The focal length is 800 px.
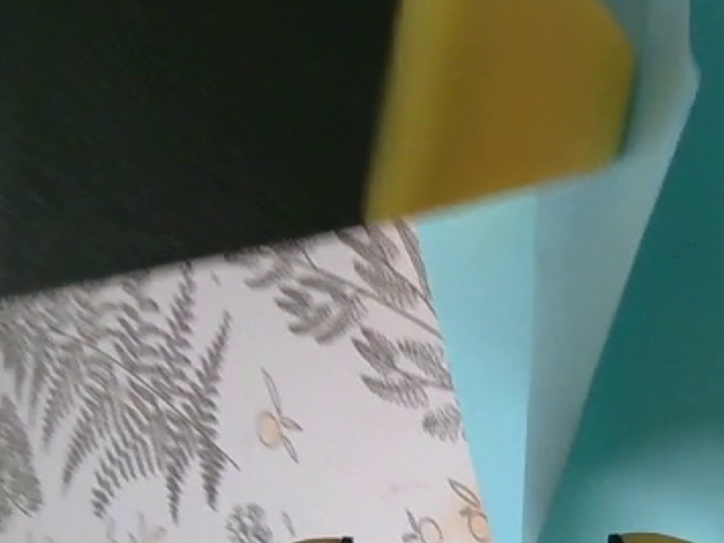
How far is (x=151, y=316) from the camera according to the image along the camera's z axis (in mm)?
228

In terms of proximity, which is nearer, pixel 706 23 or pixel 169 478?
pixel 706 23

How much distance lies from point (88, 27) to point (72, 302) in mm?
211

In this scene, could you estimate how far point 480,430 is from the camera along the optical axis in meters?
0.14

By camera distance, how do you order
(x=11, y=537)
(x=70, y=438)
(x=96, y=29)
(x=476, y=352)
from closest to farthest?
1. (x=96, y=29)
2. (x=476, y=352)
3. (x=70, y=438)
4. (x=11, y=537)

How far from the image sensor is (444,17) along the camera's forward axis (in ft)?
0.23

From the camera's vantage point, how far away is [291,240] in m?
0.07

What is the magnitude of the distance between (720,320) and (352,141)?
67mm

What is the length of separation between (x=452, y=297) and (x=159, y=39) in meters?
0.09

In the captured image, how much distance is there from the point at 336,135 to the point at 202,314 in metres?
0.15

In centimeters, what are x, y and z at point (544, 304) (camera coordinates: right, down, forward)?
(2.9, 0.5, 12.6)

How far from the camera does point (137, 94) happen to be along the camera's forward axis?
0.220 feet

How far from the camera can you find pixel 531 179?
0.271ft

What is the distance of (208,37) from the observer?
0.07 metres

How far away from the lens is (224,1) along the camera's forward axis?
0.218 feet

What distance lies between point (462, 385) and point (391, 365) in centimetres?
1.9

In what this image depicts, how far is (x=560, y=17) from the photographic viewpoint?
7.9 cm

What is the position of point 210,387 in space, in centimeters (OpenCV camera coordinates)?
(-3.7, 2.9, 20.7)

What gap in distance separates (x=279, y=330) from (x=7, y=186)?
120 millimetres

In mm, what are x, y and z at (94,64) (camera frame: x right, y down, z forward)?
(-21, -17, 67)

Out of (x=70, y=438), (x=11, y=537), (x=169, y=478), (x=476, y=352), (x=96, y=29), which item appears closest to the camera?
(x=96, y=29)

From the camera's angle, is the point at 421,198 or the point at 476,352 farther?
the point at 476,352
